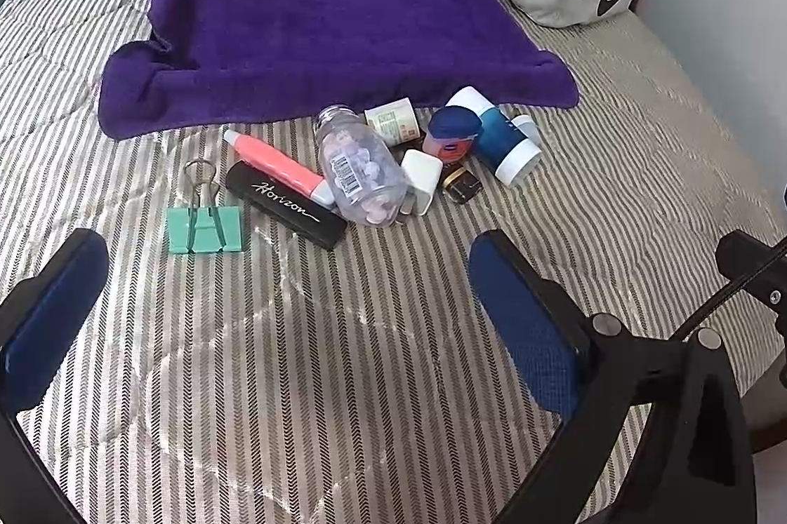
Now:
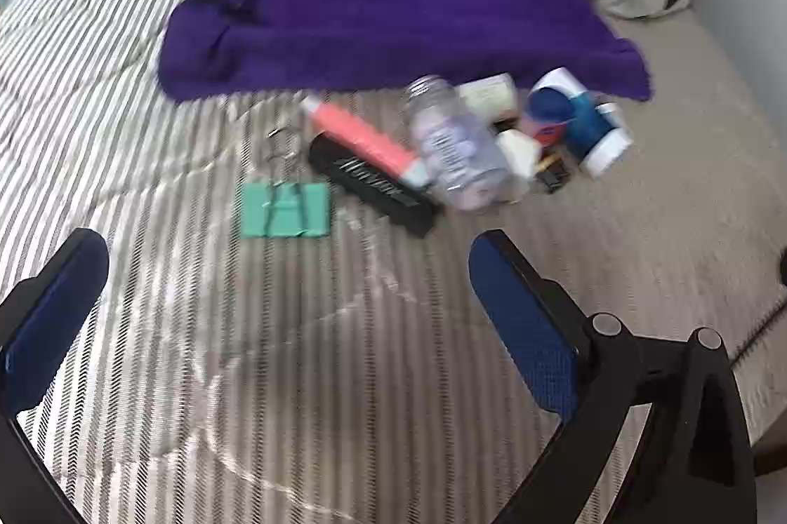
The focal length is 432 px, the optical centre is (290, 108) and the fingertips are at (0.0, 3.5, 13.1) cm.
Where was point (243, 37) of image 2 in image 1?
[172, 78]
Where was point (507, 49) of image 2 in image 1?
[424, 71]
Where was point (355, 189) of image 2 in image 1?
[269, 208]
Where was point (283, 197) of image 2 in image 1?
[203, 218]
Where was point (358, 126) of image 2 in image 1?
[273, 153]
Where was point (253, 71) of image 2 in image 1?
[182, 109]
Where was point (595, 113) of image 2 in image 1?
[506, 126]
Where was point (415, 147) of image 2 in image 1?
[324, 169]
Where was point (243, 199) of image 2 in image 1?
[169, 222]
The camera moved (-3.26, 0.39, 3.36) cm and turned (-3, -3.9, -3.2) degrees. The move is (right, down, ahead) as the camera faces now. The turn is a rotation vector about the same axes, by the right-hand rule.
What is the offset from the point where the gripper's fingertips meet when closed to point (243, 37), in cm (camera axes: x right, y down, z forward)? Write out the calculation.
Match in image 1: (172, 78)
Lens distortion: too large to triangulate
Depth ≈ 25.8 cm
Right of the camera = (x - centre x) · depth / focal length = (243 - 290) · 25.8 / 432 = -2.8 cm
Down from the camera = (y - centre y) · depth / focal length = (37 - 108) · 25.8 / 432 = -4.2 cm
Offset = (right, down, depth) - fingertips = (-2.8, -4.2, 25.8) - (0.0, 3.5, 13.1) = (-2.8, -7.7, 12.7) cm
Between the fingers? no
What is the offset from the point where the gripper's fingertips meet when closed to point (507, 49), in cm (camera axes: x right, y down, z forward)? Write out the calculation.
Match in image 1: (424, 71)
Lens distortion: too large to triangulate
Depth ≈ 26.2 cm
Right of the camera ≈ 14.6 cm
Down from the camera ≈ -4.0 cm
Offset = (right, down, depth) - fingertips = (14.6, -4.0, 26.2) - (0.0, 3.5, 13.1) = (14.6, -7.5, 13.1) cm
Between the fingers? no
